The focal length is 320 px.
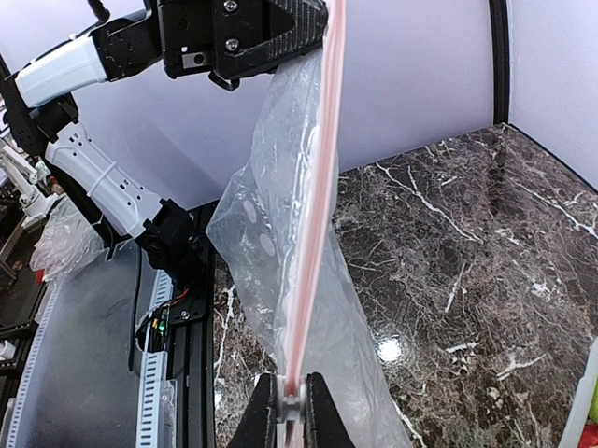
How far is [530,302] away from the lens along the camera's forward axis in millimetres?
324

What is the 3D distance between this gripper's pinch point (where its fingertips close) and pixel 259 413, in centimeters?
2.6

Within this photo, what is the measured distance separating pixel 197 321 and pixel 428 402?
13.77 inches

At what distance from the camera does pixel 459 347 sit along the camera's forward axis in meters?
0.325

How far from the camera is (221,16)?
0.437ft

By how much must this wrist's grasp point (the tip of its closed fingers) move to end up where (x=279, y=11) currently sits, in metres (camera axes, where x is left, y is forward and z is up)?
(0.005, 0.030, 0.149)

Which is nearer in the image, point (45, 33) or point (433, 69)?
point (45, 33)

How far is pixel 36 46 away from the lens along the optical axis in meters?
0.406

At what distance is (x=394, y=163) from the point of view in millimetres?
616

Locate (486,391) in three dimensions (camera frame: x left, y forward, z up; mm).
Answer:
(-217, 275, -185)

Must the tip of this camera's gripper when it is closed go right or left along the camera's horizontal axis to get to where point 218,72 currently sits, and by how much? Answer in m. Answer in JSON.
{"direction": "left", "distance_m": 0.039}

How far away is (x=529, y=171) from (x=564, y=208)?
0.114 metres

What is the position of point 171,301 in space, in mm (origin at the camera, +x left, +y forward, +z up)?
(200, 503, -130)

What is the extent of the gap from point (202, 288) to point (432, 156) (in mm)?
508

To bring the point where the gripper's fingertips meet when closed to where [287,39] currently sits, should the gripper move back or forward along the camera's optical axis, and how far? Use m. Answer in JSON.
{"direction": "forward", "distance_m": 0.024}

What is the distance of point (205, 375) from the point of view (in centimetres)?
40.0

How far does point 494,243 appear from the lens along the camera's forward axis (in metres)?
0.409

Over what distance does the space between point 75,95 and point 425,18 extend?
2.305 feet

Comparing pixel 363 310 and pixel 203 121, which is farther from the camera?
pixel 203 121

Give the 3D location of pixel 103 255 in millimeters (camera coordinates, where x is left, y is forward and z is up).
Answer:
(461, 696, -76)

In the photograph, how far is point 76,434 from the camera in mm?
359

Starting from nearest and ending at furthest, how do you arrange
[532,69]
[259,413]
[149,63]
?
[259,413], [149,63], [532,69]

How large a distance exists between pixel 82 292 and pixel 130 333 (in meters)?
0.239

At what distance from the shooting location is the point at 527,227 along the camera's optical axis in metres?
0.404

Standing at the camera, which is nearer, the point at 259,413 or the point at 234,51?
the point at 259,413

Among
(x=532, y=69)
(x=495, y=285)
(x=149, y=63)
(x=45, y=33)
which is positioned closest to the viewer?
(x=149, y=63)

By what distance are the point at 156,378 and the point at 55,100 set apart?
0.428 metres
